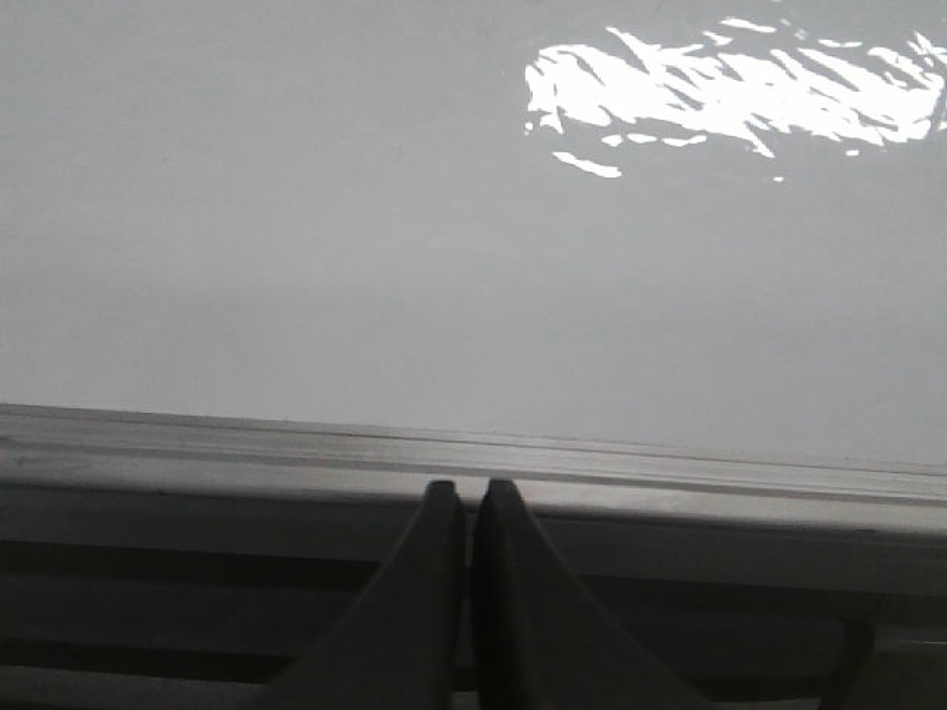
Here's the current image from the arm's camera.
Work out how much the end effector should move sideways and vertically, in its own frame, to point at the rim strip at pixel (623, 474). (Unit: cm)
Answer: right 4 cm and down 3 cm
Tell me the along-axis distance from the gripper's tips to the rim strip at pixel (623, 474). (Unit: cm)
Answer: approx. 6 cm
